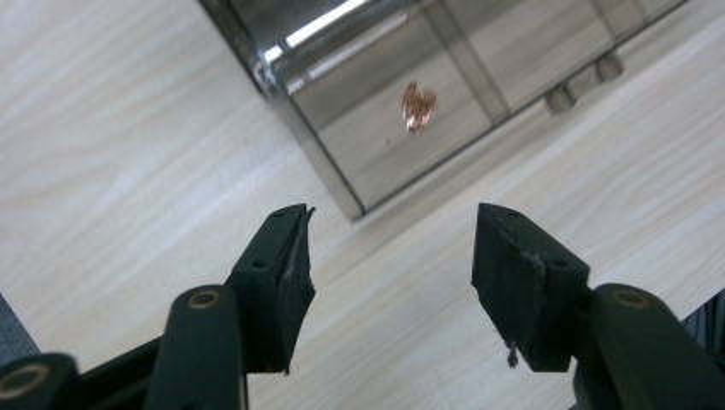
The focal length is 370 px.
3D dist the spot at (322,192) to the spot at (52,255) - 142 millimeters
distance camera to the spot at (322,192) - 194 millimeters
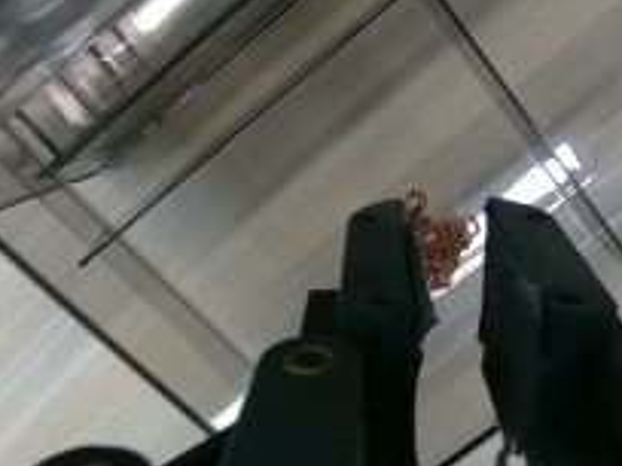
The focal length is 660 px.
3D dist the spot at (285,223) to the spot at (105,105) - 50 millimeters
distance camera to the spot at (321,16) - 150 millimeters
